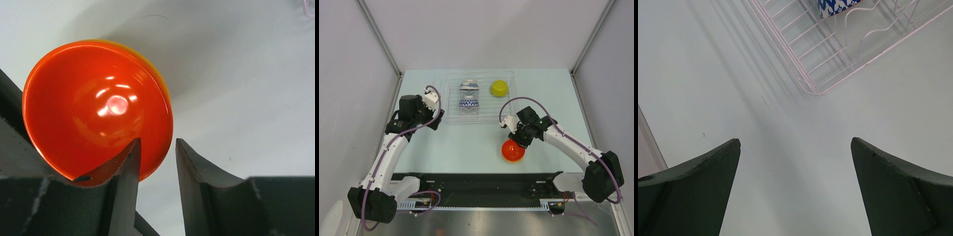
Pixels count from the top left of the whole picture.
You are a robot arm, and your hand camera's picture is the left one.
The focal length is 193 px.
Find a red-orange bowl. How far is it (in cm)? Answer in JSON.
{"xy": [93, 109], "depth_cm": 18.6}
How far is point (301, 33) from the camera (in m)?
0.185
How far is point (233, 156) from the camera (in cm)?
25.0
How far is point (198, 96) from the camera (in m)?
0.212
